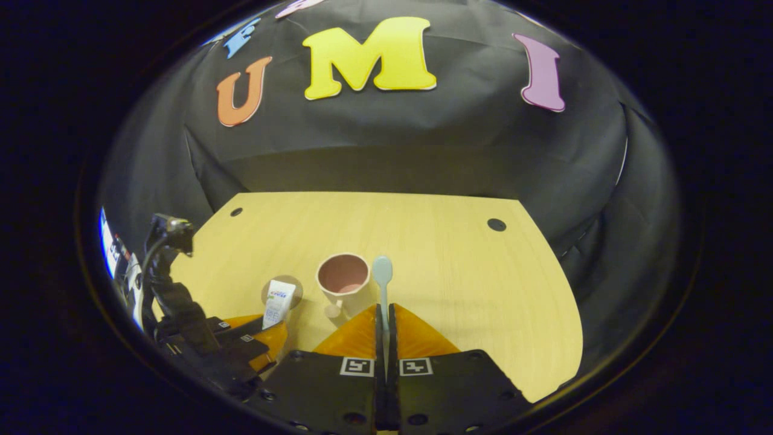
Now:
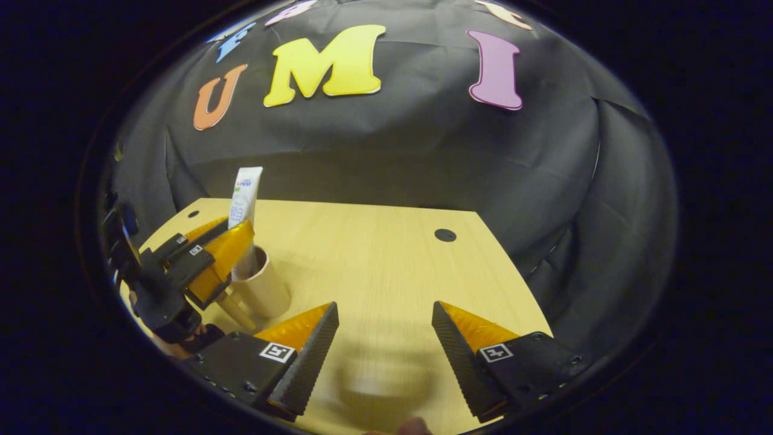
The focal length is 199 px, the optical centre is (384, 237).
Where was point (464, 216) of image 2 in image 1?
[510, 206]
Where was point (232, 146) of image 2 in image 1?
[274, 141]
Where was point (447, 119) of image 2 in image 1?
[498, 117]
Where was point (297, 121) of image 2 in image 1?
[348, 116]
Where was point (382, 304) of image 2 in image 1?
[457, 293]
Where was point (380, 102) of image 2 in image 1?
[436, 99]
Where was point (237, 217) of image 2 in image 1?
moved
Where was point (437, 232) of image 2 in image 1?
[489, 221]
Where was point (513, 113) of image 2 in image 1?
[557, 114]
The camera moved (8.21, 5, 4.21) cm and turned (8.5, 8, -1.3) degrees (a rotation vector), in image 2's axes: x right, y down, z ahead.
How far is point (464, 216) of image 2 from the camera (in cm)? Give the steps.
Match in image 1: (510, 206)
Lens distortion: too large to triangulate
Depth by eye ~ 50.6 cm
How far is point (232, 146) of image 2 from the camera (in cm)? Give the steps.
Match in image 1: (274, 141)
Lens distortion: too large to triangulate
Depth by eye ~ 44.4 cm
